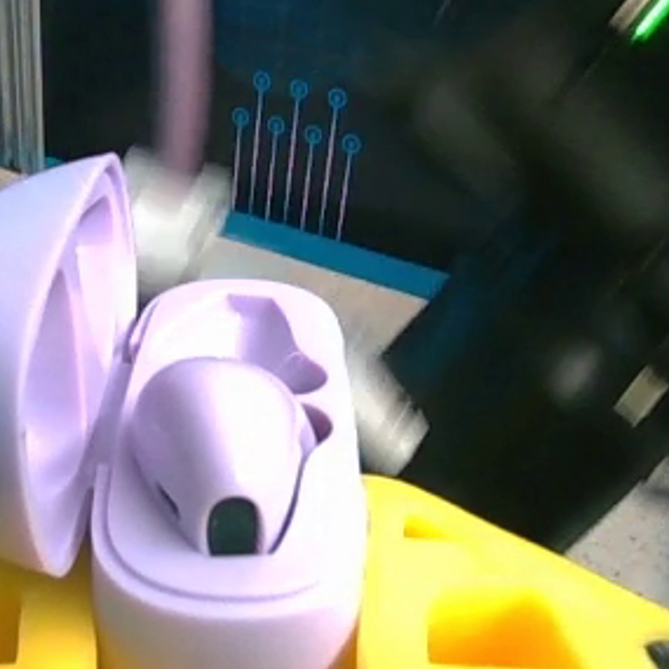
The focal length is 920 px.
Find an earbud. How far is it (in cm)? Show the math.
Pixel: (219, 428)
Edge pixels: (185, 533), (246, 363)
Size in pixels = √((246 - 185)² + (533 - 363)²) = 181 px
Real size ≈ 1.2 cm
Distance from the camera = focal length × real size / size in pixels = 920 × 1.2 / 181 = 6.1 cm
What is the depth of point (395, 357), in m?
0.19
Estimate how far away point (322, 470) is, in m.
0.07
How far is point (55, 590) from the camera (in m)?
0.07
